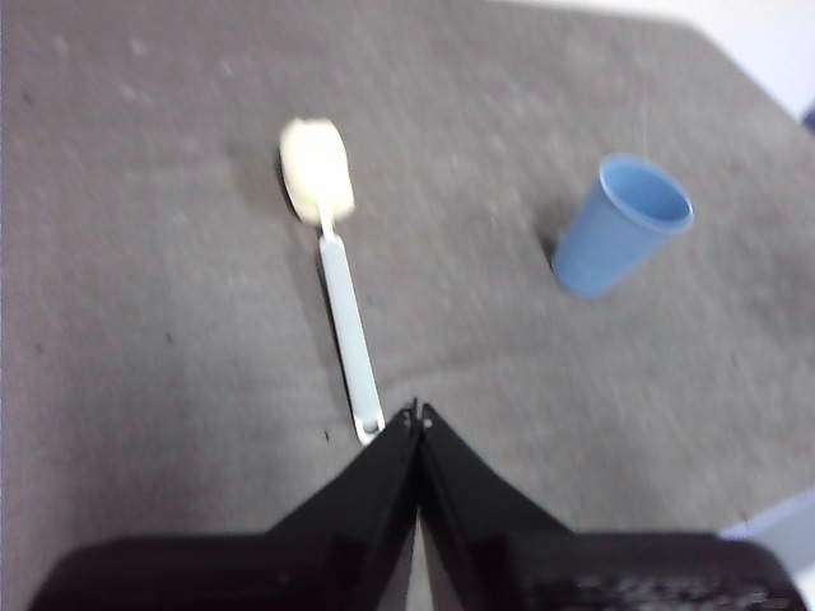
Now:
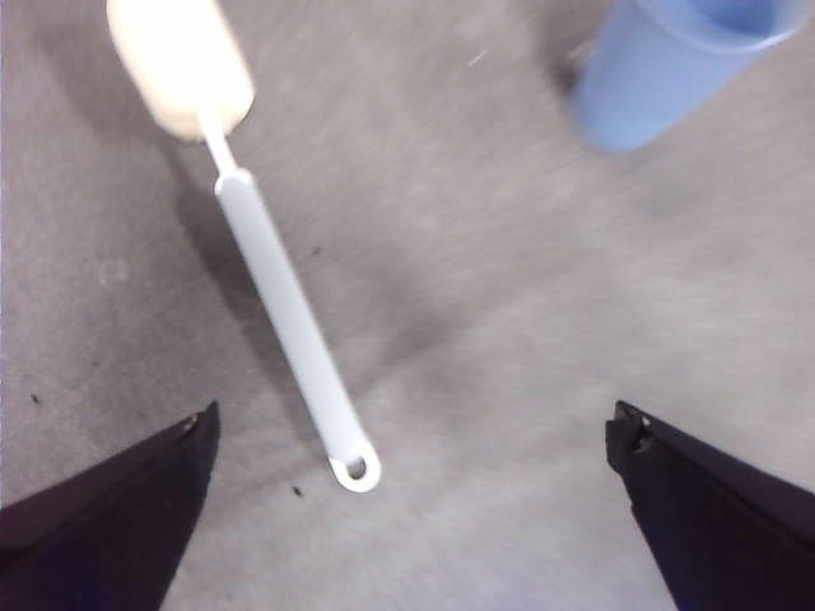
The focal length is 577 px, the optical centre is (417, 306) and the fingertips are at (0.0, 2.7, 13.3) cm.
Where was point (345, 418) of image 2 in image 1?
[371, 395]
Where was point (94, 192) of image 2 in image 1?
[238, 235]
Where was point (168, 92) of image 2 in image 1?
[305, 187]
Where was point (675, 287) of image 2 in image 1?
[606, 380]
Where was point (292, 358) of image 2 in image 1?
[344, 351]
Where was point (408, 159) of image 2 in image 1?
[439, 265]
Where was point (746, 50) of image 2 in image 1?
[666, 231]
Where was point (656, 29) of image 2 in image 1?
[610, 205]
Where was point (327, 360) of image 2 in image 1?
[367, 359]
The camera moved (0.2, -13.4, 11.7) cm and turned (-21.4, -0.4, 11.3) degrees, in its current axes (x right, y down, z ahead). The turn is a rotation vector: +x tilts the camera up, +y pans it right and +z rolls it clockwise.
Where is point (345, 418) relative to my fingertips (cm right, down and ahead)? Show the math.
Same point in image 1: (371, 395)
Lens distortion: small
Corrected for the turn = (371, 395) rotated by (21.4, 0.4, -11.3) degrees = (372, 185)
Disparity in y = 185 - 418 = -233 px
Pixels from centre = 185 - 306 = -121 px
Depth = (focal length × move down - pixels from centre × move ahead) / disparity = (577 × (-13.4) - (-121) × 11.7) / (-233) = (-7731.8 - (-1415.7)) / (-233) = -6316.1 / (-233) = 27.1 cm
Right of the camera = (x - centre x) × depth / focal length = (345 - 417) × 27.1 / 577 = -3.4 cm
Down from the camera = (y - centre y) × depth / focal length = (418 - 306) × 27.1 / 577 = 5.3 cm
From the fingertips = (right, down, depth) - fingertips = (-3.4, 5.3, 27.1) - (0.0, 2.7, 13.3) = (-3.4, 2.6, 13.8) cm
Would the fingertips close on that exact spot? no
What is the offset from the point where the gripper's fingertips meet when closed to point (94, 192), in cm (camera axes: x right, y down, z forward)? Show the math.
Same point in image 1: (238, 235)
Lens distortion: small
Corrected for the turn = (238, 235) rotated by (21.4, 0.4, -11.3) degrees = (188, 39)
Disparity in y = 39 - 192 = -153 px
Pixels from centre = 39 - 306 = -267 px
Depth = (focal length × move down - pixels from centre × move ahead) / disparity = (577 × (-13.4) - (-267) × 11.7) / (-153) = (-7731.8 - (-3123.9)) / (-153) = -4607.9 / (-153) = 30.1 cm
Right of the camera ≈ -16.7 cm
Down from the camera ≈ -5.9 cm
From the fingertips = (right, down, depth) - fingertips = (-16.7, -5.9, 30.1) - (0.0, 2.7, 13.3) = (-16.7, -8.6, 16.8) cm
Would the fingertips close on that exact spot? no
